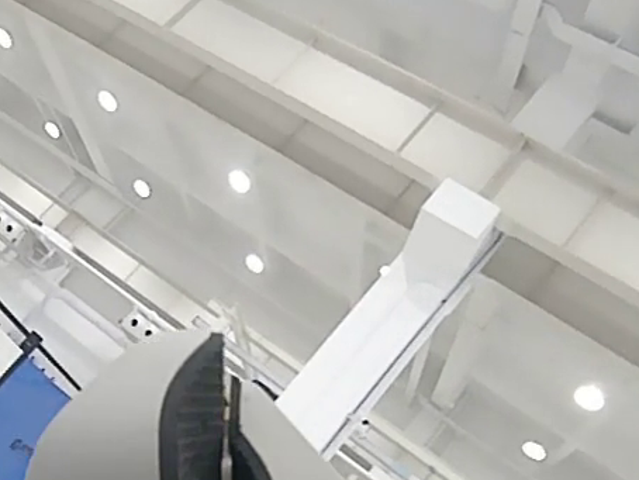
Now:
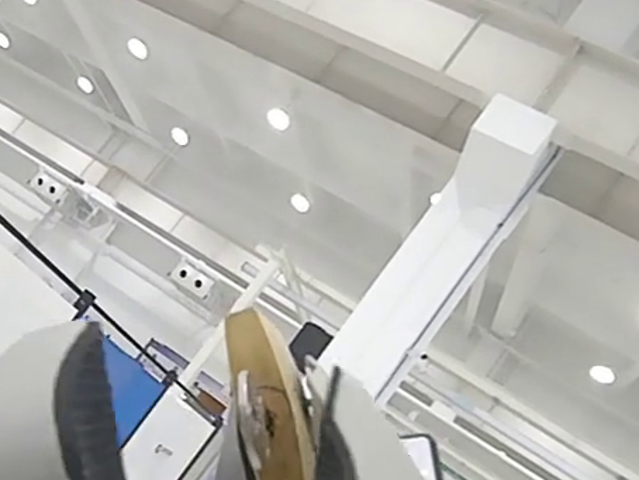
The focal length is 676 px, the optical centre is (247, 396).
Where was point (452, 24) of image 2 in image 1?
[409, 110]
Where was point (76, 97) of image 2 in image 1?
[42, 141]
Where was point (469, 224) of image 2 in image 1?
[414, 298]
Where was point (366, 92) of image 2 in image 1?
[325, 164]
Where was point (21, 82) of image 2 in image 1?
out of view
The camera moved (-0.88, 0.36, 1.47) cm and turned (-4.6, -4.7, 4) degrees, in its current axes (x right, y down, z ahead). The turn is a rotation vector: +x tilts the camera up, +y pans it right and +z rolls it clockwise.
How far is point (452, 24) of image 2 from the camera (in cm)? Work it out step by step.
Match in image 1: (409, 110)
Lens distortion: too large to triangulate
Depth by eye ≈ 620.0 cm
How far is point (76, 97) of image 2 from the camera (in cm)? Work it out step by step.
Match in image 1: (42, 141)
Lens distortion: small
Without the rotation = (42, 141) rotated by (4.6, 4.7, -4) degrees = (76, 97)
Disparity in x = 76 − 76 = 0 px, too small to triangulate
Depth by eye ≈ 850.5 cm
